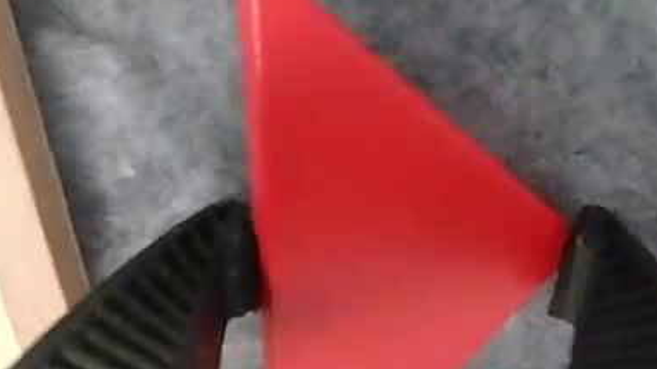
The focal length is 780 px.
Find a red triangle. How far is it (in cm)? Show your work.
Position in the image: (402, 243)
Endpoints: (255, 229), (549, 208)
Span in the image = √((549 − 255)² + (229 − 208)²) = 295 px
Actual span ≈ 4.1 cm
Distance = focal length × actual span / span in the image = 780 × 4.1 / 295 = 10.8 cm
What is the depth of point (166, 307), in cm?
9.6
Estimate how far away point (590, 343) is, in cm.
9.2
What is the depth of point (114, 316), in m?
0.094
